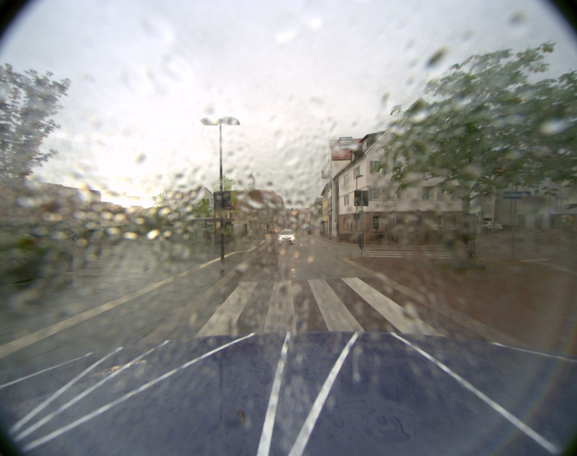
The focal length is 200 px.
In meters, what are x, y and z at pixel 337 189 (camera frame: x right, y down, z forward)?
(7.29, -6.20, 31.12)

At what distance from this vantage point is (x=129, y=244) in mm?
21466

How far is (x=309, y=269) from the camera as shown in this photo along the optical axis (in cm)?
853

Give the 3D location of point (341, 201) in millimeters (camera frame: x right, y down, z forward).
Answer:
(6929, -3890, 27307)

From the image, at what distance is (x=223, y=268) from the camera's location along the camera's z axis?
8099 mm

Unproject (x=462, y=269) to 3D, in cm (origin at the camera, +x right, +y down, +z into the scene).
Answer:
(550, 126, 643)

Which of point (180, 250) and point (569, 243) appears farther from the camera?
point (569, 243)

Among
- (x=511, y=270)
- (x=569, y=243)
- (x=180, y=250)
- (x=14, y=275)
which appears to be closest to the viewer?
(x=14, y=275)

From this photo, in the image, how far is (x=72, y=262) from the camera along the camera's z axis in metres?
6.80

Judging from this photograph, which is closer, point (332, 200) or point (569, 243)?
point (569, 243)

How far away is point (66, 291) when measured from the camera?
5.39 meters

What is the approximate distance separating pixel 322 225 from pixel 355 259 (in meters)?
54.2

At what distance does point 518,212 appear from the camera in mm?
33989

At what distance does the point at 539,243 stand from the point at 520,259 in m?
40.4

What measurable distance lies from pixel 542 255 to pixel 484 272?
46.4 m

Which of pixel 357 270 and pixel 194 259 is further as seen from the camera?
pixel 194 259

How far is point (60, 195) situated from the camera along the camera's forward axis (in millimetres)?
38809

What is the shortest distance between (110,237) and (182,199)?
41309 mm

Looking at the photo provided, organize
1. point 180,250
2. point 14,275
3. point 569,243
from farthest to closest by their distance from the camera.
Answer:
1. point 569,243
2. point 180,250
3. point 14,275

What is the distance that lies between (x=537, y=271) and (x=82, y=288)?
46.6ft

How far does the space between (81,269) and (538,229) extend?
5739cm

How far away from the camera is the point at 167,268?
8.50m

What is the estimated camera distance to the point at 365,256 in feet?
39.4
